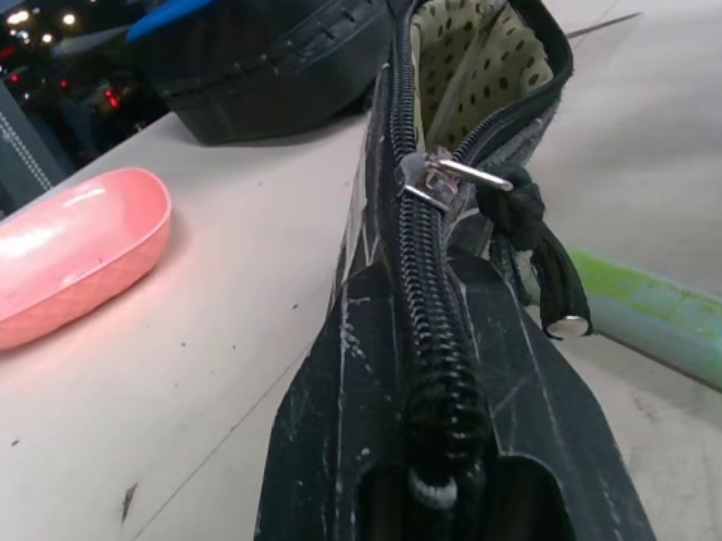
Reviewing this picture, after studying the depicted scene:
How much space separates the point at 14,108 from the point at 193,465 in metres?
0.627

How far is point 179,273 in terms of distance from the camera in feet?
1.096

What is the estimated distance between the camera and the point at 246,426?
22.3cm

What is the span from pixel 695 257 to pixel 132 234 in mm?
310

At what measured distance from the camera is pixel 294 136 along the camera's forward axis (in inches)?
17.24

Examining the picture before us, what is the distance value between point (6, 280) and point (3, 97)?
1.393 feet

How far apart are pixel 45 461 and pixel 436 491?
0.238 meters

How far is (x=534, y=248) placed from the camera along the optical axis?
10.7 cm

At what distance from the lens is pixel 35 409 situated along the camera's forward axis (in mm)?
278

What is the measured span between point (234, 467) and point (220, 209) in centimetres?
21.2

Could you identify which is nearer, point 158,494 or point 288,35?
point 158,494

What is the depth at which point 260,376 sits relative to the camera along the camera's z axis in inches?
9.55

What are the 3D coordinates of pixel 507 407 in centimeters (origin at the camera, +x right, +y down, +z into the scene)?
(1.5, 1.4, 6.2)

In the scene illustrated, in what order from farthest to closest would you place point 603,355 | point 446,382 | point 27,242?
point 27,242
point 603,355
point 446,382

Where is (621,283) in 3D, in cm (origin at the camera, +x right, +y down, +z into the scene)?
(8.6, 0.4, 19.6)

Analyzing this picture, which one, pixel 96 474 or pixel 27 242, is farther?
pixel 27 242

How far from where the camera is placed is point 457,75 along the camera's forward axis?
14.4 cm

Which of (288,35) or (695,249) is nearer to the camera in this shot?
(695,249)

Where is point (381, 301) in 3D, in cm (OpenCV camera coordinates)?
(0.2, 0.4, 7.3)

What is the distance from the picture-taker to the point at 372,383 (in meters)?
0.064

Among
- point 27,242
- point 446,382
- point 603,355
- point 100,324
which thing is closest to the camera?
point 446,382

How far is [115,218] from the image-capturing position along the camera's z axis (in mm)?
386

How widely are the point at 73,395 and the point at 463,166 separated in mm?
247
